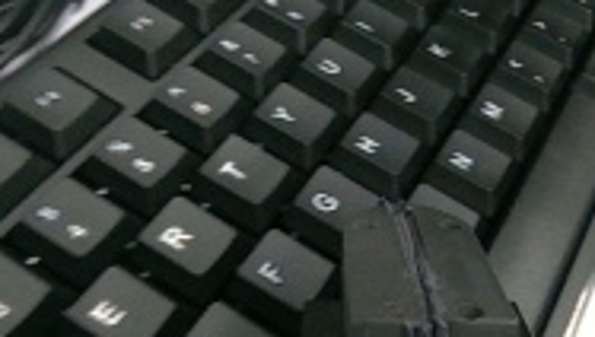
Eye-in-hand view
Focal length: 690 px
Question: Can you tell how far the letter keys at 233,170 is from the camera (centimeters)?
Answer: 14.1 cm, roughly.

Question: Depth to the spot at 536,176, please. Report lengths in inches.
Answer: Its depth is about 6.0 in.

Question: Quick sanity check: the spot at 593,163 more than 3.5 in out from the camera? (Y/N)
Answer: Y

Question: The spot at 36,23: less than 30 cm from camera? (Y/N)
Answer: Y

